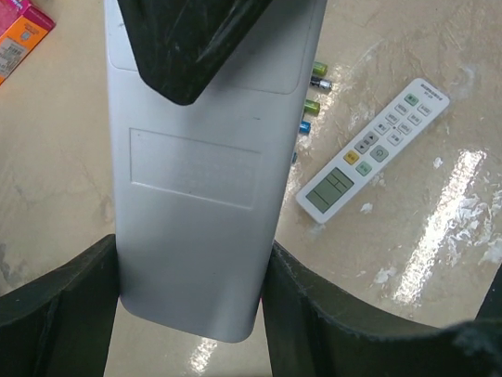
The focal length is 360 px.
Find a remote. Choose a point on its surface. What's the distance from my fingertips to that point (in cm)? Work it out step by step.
Where the fingertips would meet: at (191, 241), depth ≈ 14.8 cm
Remote: at (418, 105), depth ≈ 30.0 cm
Forward = object depth - fingertip depth = 30.0 - 14.8 = 15.2 cm
Right of the fingertips ≈ 18.2 cm
Down from the fingertips ≈ -8.9 cm
Straight-line distance = √(forward² + right² + down²) = √(15.2² + 18.2² + (-8.9)²) = 25.3 cm
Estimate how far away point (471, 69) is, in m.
0.310
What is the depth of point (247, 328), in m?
0.129
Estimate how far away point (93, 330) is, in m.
0.104
